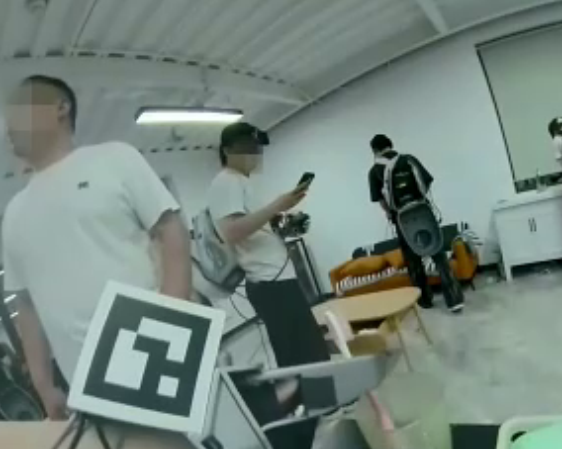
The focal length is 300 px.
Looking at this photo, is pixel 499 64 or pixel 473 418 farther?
pixel 499 64

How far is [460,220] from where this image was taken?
10.184 ft

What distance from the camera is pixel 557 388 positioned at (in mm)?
831

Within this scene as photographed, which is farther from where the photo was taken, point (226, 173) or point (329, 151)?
point (329, 151)

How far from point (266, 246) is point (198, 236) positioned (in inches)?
13.11

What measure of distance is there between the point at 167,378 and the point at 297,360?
1.52 meters

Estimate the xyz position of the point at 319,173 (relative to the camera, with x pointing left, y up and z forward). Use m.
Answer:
(-0.515, 0.724, 4.297)

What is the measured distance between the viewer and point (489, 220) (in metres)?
2.87

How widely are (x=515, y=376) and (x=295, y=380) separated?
160.9cm

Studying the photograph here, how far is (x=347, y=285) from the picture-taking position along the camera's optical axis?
336.7cm

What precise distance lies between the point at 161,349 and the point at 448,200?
3.65 metres

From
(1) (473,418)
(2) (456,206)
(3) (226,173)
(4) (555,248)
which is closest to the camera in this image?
(1) (473,418)

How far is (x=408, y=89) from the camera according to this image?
3361mm

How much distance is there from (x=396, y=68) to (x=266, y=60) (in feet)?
4.93

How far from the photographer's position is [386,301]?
1777mm

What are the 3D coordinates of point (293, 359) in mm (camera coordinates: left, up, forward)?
(-40, -702, 1500)

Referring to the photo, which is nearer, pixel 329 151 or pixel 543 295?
pixel 543 295

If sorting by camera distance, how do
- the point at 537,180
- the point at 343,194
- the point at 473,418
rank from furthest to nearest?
1. the point at 343,194
2. the point at 537,180
3. the point at 473,418

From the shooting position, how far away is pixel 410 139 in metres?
3.41

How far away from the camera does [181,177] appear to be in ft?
15.96

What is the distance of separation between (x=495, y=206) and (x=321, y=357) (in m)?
2.24

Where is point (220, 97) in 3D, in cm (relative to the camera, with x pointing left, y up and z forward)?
(74.9, 149.7, 375.0)

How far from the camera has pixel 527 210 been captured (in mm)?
2190
